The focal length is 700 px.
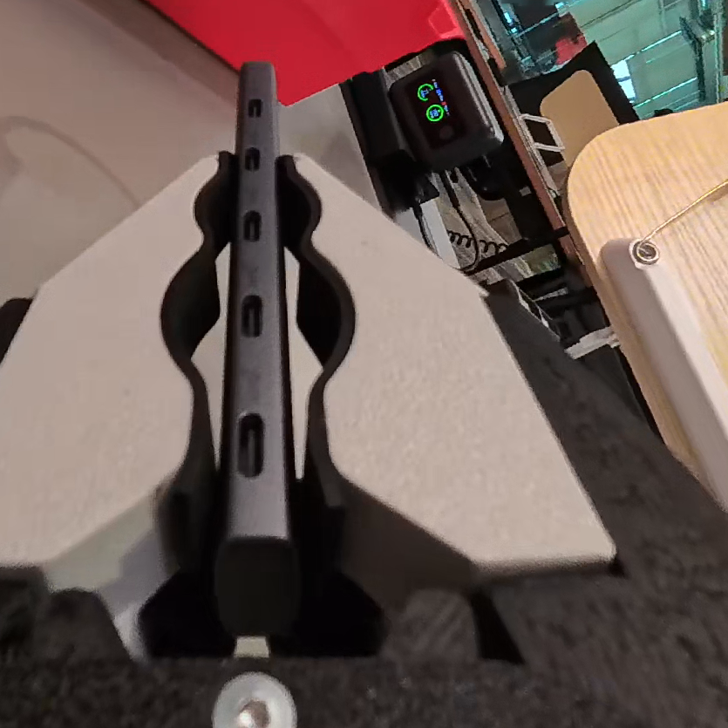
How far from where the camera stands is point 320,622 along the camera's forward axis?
8.6 centimetres

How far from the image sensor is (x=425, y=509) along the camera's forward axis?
7.3 centimetres

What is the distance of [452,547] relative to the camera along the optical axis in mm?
70

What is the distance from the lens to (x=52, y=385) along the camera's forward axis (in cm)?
7.9

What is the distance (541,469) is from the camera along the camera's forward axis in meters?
0.08

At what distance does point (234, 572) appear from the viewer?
76 millimetres
